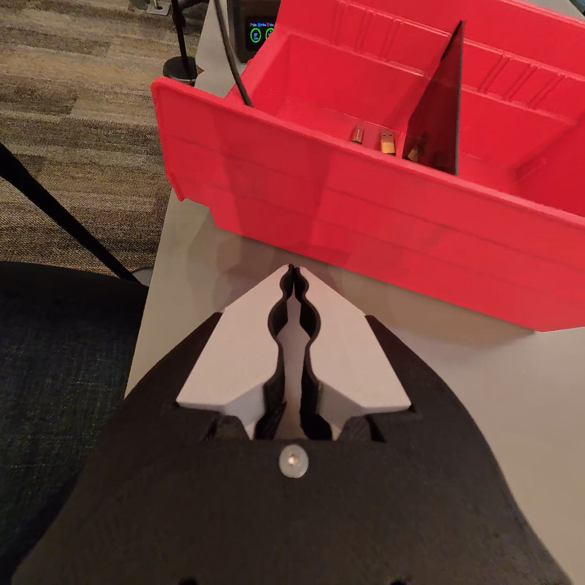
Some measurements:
The range from the camera to the table near (x=474, y=395) is 16.6 cm.
As the crow flies, the table near (x=474, y=395) to the surface at (x=45, y=137) is 166.3 cm.
Between the surface at (x=287, y=548) and the surface at (x=45, y=137), the one closer to the camera is the surface at (x=287, y=548).
Between the surface at (x=538, y=92) and the surface at (x=509, y=272), the one more in the foreground is the surface at (x=509, y=272).
From where the picture was taken, the surface at (x=89, y=388) is about 17.2 cm away.
The distance separating the surface at (x=390, y=389) and the surface at (x=287, y=548) is roughly 4.3 cm.
From the camera's viewpoint, the farther of the surface at (x=21, y=146) and the surface at (x=390, y=389) is the surface at (x=21, y=146).
The estimated distance from the surface at (x=89, y=388) to the surface at (x=21, y=146) is 147.4 cm.
